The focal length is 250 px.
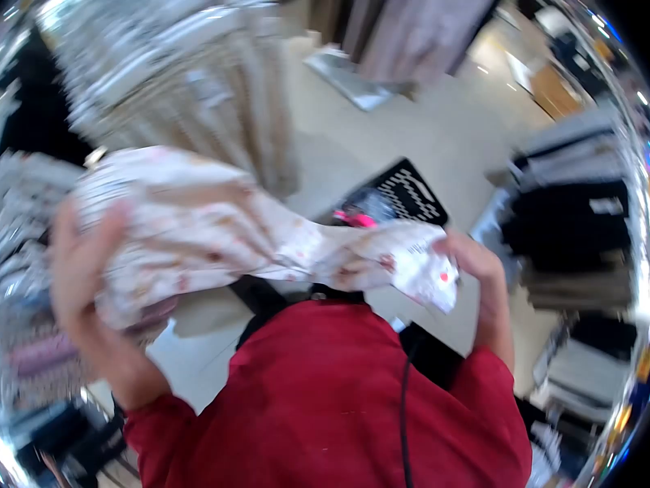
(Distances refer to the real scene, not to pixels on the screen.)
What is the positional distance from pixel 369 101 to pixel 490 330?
1580mm

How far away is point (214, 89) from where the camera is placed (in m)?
0.302

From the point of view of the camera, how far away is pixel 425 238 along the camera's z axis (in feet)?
1.034

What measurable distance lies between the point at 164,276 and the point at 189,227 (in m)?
0.063

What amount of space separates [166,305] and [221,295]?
1.122 feet

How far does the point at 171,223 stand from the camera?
192 mm

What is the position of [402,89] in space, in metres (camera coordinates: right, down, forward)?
(0.596, -1.129, 1.513)

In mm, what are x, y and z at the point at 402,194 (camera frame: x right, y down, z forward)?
(417, -263, 1264)

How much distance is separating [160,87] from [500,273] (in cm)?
53.6

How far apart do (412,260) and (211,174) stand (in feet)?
0.866

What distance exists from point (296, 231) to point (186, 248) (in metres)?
0.309

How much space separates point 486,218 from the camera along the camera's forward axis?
5.269 feet

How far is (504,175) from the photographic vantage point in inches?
64.08

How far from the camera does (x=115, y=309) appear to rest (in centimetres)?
15.0

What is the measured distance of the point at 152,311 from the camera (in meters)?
0.880

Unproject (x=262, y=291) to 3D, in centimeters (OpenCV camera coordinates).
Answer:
(-35.7, 27.1, 137.5)

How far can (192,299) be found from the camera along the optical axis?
120.3 cm

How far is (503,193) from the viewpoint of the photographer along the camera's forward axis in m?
1.624
